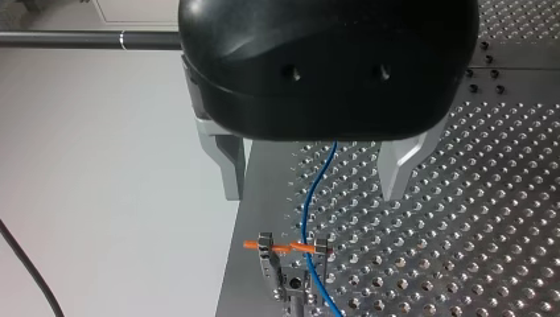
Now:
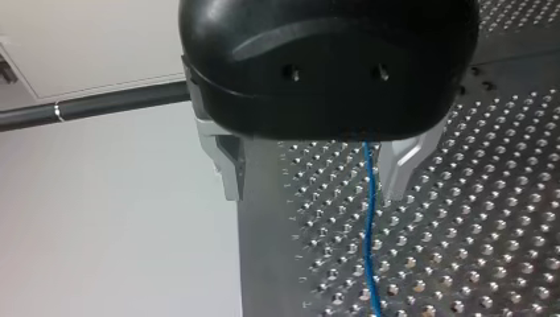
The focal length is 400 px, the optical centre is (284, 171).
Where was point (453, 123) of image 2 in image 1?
[456, 117]
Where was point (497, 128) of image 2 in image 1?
[492, 129]
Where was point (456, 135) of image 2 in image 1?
[455, 128]
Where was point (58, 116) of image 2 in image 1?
[121, 45]
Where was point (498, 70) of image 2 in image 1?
[515, 77]
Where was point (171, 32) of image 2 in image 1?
out of view
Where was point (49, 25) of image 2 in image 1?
out of view
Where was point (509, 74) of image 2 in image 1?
[523, 83]
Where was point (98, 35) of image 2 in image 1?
out of view
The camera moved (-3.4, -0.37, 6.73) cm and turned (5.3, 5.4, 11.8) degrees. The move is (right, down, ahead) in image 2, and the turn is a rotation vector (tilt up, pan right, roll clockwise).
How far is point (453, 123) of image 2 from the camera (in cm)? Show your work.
Same point in image 1: (456, 117)
Lens distortion: small
With the camera's turn undone = (456, 117) rotated by (-5.3, -5.4, -11.8) degrees = (401, 127)
Disparity in x = 401 - 453 = -52 px
Pixels from centre = 401 - 284 = 117 px
Depth = (focal length * move right - pixels from centre * move ahead) / disparity = (400 * (-3.4) - 117 * 6.73) / (-52) = (-1360 - 787.41) / (-52) = -2147.41 / (-52) = 41.3 cm
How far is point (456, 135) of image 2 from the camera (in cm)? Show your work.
Same point in image 1: (455, 128)
Lens distortion: small
With the camera's turn undone = (455, 128) rotated by (-5.3, -5.4, -11.8) degrees = (403, 137)
Disparity in x = 403 - 456 = -53 px
Pixels from centre = 403 - 284 = 119 px
Depth = (focal length * move right - pixels from centre * move ahead) / disparity = (400 * (-3.4) - 119 * 6.73) / (-53) = (-1360 - 800.87) / (-53) = -2160.87 / (-53) = 40.8 cm
